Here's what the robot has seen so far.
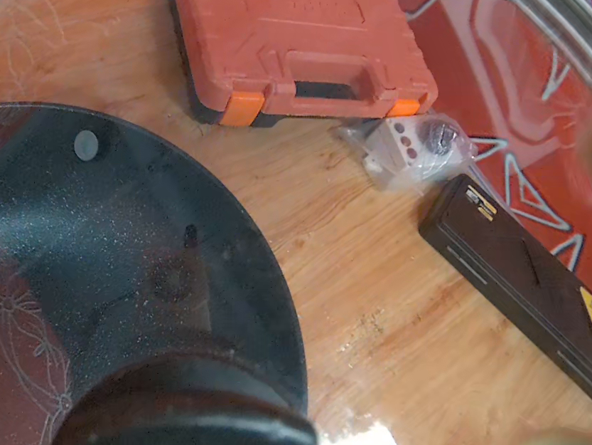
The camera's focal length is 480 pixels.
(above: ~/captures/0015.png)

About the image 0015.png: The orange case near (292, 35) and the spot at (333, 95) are 7.4 centimetres apart.
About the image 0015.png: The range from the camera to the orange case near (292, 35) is 49.0 centimetres.
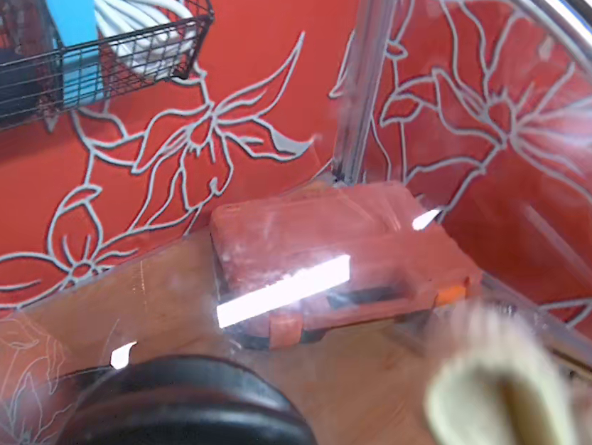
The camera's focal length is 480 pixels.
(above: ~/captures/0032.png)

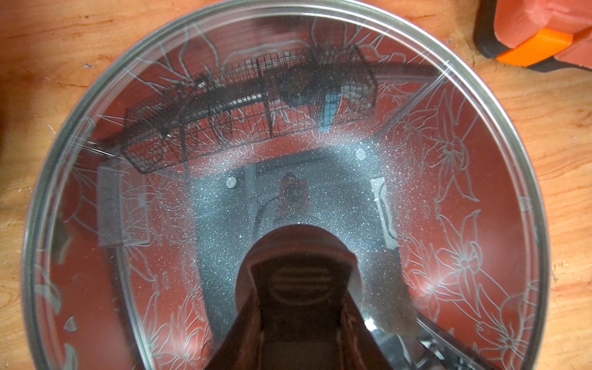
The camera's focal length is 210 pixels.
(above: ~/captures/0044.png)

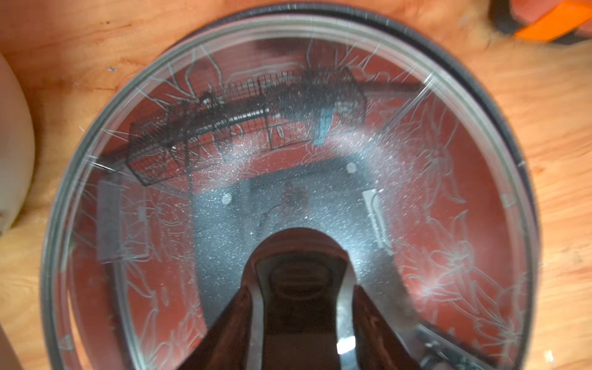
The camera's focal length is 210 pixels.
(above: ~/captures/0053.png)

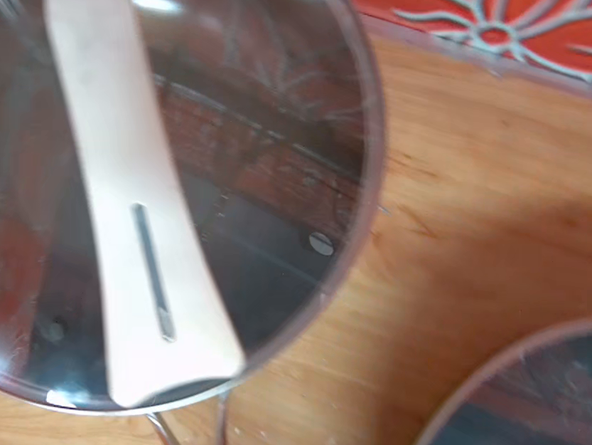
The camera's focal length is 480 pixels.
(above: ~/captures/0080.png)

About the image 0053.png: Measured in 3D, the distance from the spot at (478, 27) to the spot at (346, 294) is 28.8 centimetres.
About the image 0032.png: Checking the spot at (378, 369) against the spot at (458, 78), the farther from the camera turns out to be the spot at (458, 78).
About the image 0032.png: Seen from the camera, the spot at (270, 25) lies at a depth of 62.4 centimetres.
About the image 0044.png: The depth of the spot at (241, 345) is 6.8 centimetres.
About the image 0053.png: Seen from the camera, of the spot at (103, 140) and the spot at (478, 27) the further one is the spot at (478, 27).
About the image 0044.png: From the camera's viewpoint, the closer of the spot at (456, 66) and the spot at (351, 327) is the spot at (351, 327).
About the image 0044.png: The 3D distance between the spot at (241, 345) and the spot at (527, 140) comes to 33.2 centimetres.
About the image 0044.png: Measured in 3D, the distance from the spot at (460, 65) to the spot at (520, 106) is 16.5 centimetres.
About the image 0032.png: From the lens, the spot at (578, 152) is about 61.5 centimetres away.
